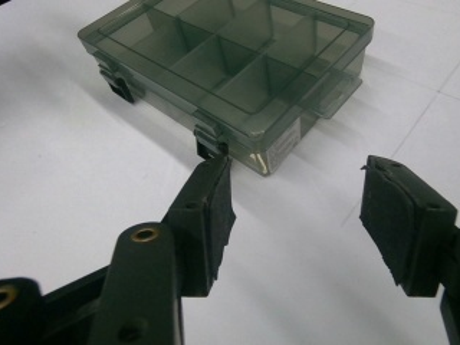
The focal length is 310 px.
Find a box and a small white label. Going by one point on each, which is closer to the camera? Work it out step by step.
Box: pixel (291, 51), depth ≈ 23.9 cm
Small white label: pixel (286, 141), depth ≈ 20.5 cm
Comparison: 20.5 < 23.9
Closer to the camera: small white label
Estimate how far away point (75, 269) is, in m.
0.190
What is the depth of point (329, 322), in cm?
16.0
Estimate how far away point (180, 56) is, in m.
0.280
